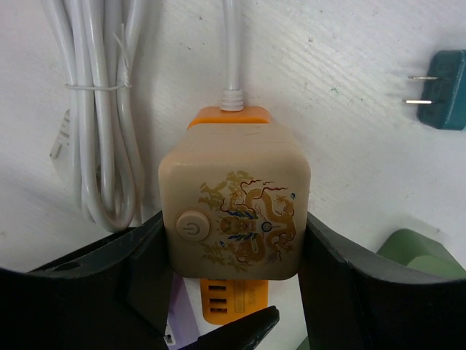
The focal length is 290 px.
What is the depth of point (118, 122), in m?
0.164
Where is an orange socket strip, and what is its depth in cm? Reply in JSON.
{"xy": [230, 115], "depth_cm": 16.0}
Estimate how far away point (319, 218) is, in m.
0.210
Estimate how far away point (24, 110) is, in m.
0.187
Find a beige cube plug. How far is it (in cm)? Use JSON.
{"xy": [233, 211], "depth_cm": 10.7}
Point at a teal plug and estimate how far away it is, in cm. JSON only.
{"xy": [444, 91], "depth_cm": 15.1}
